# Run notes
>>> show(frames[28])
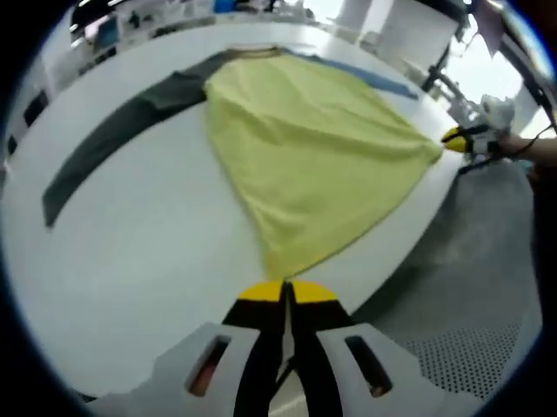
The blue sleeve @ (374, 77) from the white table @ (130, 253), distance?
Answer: Best guess: 62 cm.
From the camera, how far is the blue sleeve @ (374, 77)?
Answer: It's 39 cm away.
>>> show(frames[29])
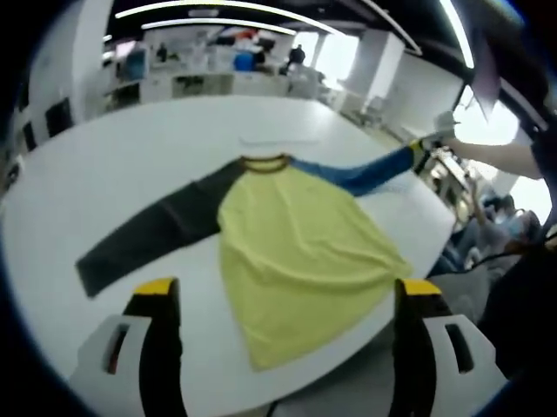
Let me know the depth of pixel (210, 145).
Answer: It's 49 cm away.
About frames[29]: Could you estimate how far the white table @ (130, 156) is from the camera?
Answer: It's about 38 cm away.
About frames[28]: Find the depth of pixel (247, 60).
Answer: I'd estimate 29 cm.
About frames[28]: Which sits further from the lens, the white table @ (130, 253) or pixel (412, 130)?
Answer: Pixel (412, 130) is further away.
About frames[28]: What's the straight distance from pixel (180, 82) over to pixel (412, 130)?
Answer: roughly 42 cm
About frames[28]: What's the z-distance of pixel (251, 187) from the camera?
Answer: Pixel (251, 187) sits about 15 cm away.
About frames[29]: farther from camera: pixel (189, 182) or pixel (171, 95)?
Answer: Pixel (171, 95) sits farther back.
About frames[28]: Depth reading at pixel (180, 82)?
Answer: Depth: 22 cm.
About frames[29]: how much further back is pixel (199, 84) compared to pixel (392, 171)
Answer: Around 302 cm deeper.
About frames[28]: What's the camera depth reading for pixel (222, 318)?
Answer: Somewhere near 10 cm.
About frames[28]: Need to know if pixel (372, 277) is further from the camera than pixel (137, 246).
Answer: Yes.
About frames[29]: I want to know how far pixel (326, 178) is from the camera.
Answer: 49 cm.
